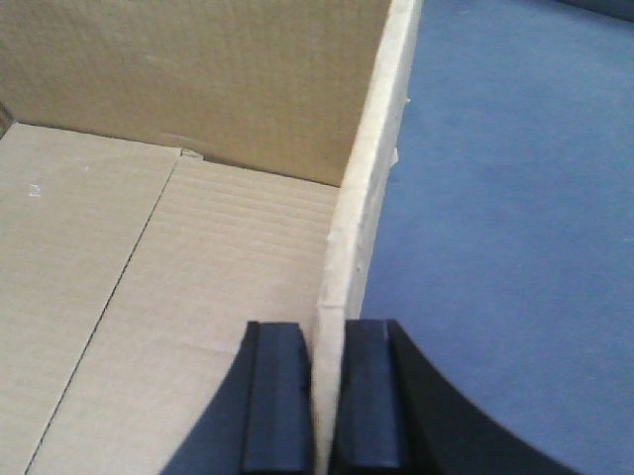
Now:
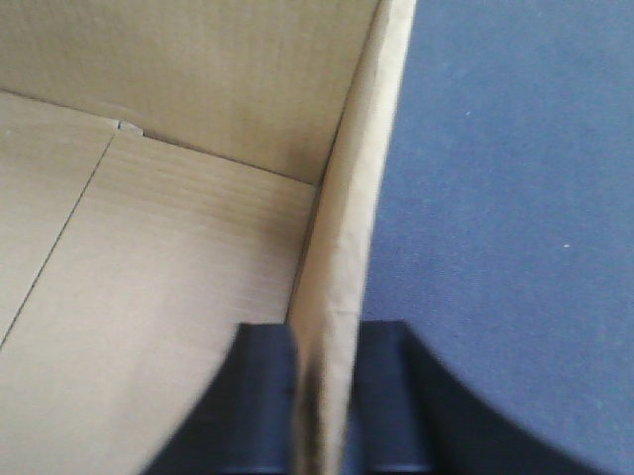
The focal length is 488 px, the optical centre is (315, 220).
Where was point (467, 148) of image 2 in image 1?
[494, 176]
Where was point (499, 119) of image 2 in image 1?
[529, 150]
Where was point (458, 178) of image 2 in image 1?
[484, 203]
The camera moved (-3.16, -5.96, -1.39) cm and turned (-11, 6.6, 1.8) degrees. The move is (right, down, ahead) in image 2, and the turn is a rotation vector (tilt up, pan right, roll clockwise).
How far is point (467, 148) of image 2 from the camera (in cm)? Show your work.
Same point in image 1: (494, 176)
Lens distortion: small
Without the rotation = (494, 176) rotated by (11, -6.6, -1.8) degrees = (435, 77)
Shift in y = 77 - 148 = -71 px
Pixels from centre = 77 - 220 = -143 px
Depth = (focal length * move down - pixels from centre * move ahead) / shift = (488 * (-5.96) - (-143) * (-1.39)) / (-71) = (-2908.48 - 198.77) / (-71) = -3107.25 / (-71) = 43.8 cm
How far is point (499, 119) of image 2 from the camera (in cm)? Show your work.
Same point in image 1: (529, 150)
Lens distortion: small
Without the rotation = (529, 150) rotated by (11, -6.6, -1.8) degrees = (469, 50)
Shift in y = 50 - 119 = -69 px
Pixels from centre = 50 - 220 = -170 px
Depth = (focal length * move down - pixels from centre * move ahead) / shift = (488 * (-5.96) - (-170) * (-1.39)) / (-69) = (-2908.48 - 236.3) / (-69) = -3144.78 / (-69) = 45.6 cm
